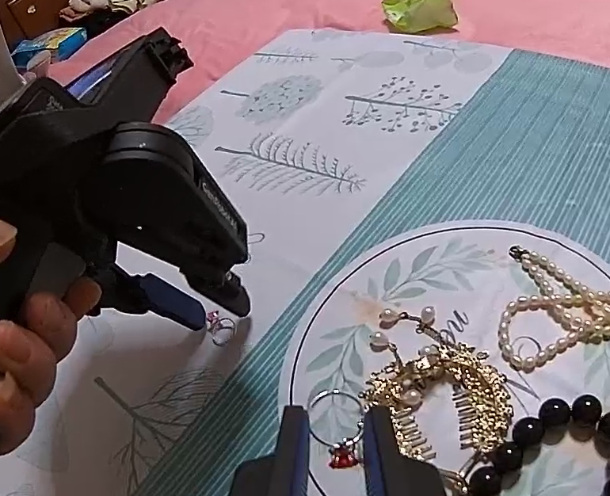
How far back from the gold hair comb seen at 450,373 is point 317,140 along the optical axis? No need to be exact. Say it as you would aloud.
seven inches
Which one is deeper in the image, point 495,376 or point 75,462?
point 75,462
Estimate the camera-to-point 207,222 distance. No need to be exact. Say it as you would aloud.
seven inches
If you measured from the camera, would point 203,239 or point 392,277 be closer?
point 203,239
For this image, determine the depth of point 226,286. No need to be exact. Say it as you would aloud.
ten inches
